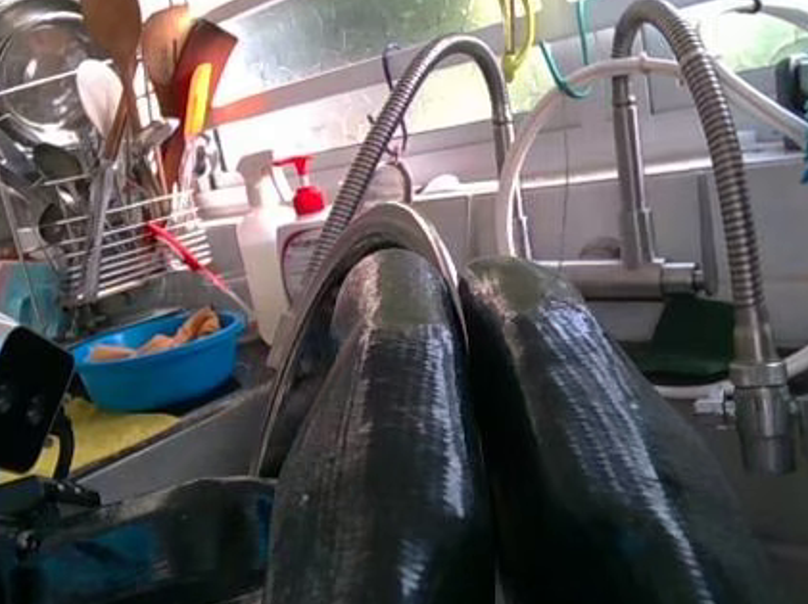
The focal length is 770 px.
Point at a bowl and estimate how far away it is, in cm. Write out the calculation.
Pixel: (179, 374)
Edges: (84, 385), (239, 339)
Size in the image = √((239 − 84)² + (385 − 339)²) = 162 px
Real size ≈ 13.9 cm
Distance = focal length × real size ÷ size in the image = 770 × 13.9 ÷ 162 = 66.1 cm
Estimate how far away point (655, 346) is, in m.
0.521
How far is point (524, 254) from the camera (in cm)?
57.1
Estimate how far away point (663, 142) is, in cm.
55.4
